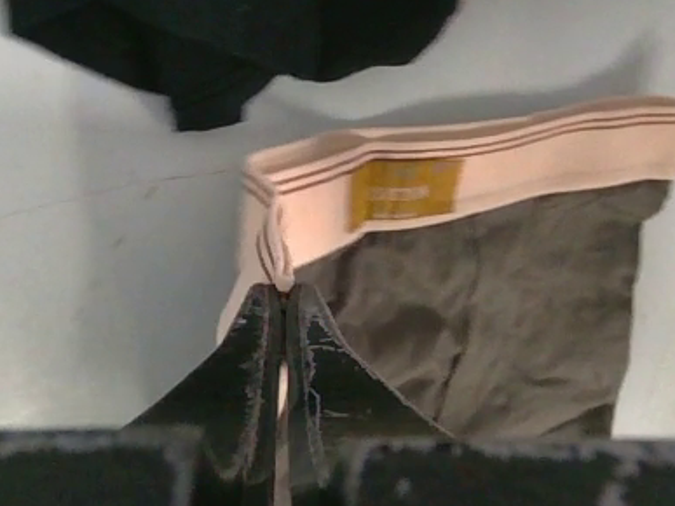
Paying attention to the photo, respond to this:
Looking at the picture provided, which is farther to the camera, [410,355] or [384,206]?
[410,355]

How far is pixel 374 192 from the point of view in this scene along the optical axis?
263 millimetres

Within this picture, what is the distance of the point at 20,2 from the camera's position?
0.18 m

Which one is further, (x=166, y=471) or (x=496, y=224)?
(x=496, y=224)

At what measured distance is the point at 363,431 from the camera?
7.9cm

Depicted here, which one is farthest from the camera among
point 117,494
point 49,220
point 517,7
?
point 517,7

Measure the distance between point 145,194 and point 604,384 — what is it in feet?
0.83

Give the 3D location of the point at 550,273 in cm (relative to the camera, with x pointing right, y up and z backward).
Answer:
(9.1, -0.8, -33.1)

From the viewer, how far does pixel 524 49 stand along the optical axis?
0.29m

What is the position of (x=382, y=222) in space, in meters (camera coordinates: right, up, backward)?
(0.016, 0.011, -0.270)

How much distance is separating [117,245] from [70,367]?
4.6 cm

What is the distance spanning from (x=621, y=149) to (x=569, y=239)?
0.04 metres

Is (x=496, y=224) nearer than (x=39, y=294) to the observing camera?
No

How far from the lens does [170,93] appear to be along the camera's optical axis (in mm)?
211

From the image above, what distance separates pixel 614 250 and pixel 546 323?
0.153 feet

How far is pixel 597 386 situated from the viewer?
0.38 m

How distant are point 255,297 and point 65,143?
0.11 meters

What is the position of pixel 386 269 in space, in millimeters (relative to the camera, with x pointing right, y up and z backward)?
(17, -6, -279)

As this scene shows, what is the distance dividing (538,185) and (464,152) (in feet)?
0.14

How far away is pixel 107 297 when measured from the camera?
0.24 meters

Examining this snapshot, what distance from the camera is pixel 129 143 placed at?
22.4cm

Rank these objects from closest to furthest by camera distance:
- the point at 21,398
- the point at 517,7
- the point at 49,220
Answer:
the point at 49,220 < the point at 21,398 < the point at 517,7

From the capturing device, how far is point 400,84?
0.27 meters
